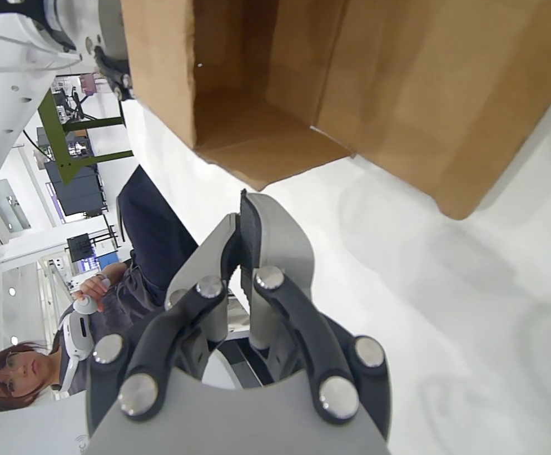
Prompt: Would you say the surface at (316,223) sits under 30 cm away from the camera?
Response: Yes.

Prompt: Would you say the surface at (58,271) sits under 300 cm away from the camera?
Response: No.

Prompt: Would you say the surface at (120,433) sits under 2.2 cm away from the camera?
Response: No.

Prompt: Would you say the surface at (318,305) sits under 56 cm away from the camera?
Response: Yes.

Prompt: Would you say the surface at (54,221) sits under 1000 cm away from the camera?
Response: Yes.

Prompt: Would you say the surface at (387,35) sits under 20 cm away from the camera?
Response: Yes.

